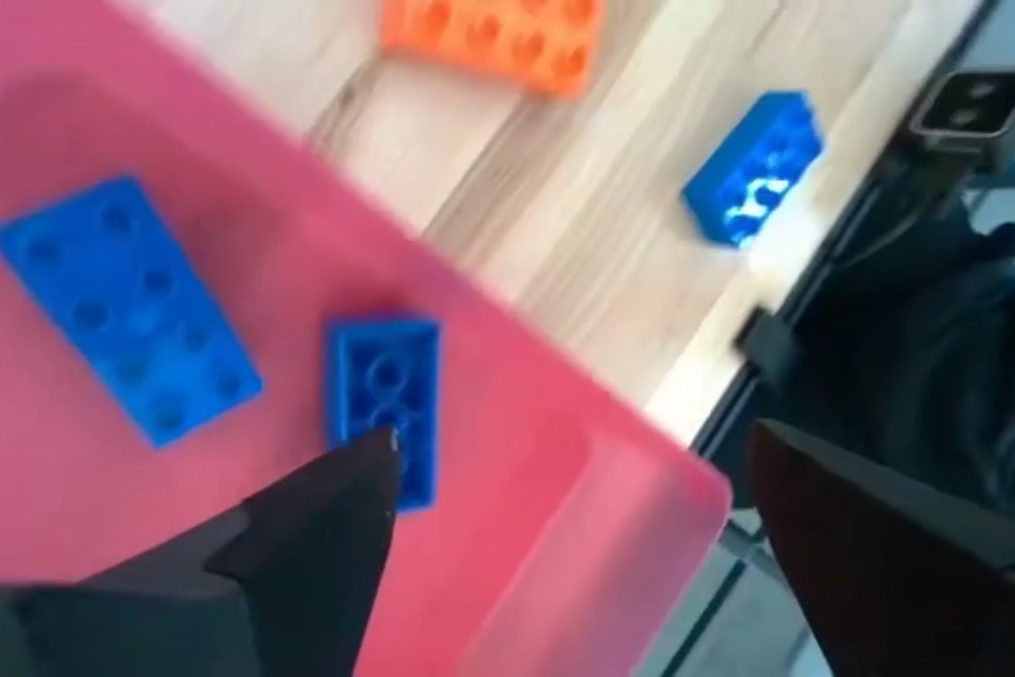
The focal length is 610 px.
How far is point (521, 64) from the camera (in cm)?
19.8
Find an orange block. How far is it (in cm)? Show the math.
Location: (523, 40)
Edge pixels: (384, 47), (594, 47)
Apparent span = 594 - 384 = 210 px
Actual span: about 7.0 cm
Distance = focal length * actual span / apparent span = 610 * 7.0 / 210 = 20.3 cm
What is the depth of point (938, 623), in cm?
6.3
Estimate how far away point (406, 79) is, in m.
0.19
